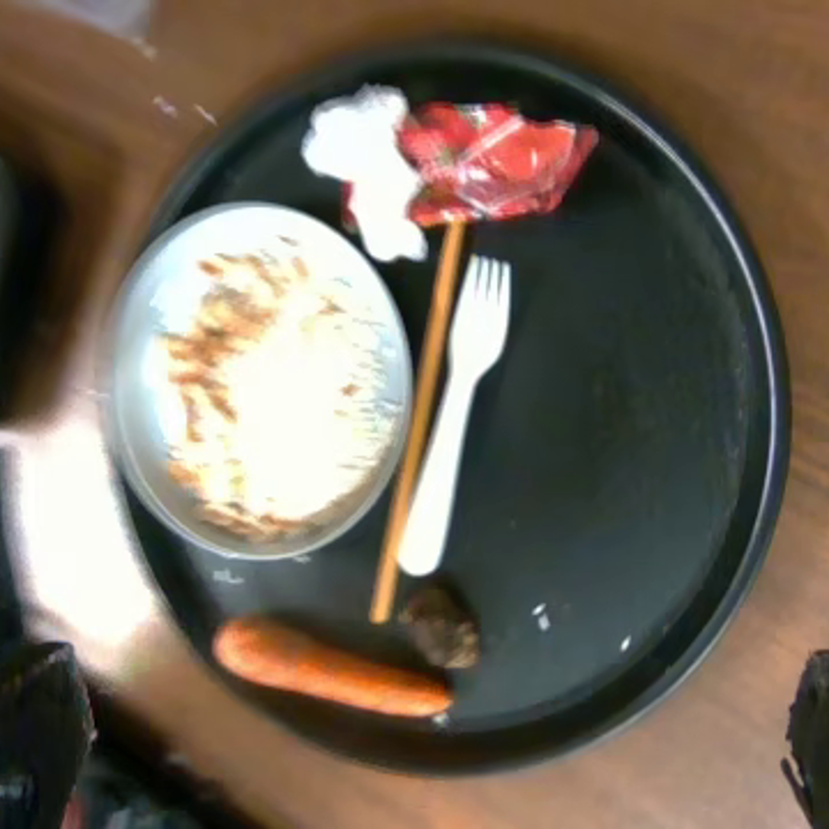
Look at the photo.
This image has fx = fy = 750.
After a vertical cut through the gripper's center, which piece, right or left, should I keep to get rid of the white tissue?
Right
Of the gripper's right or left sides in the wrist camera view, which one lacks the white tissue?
Right
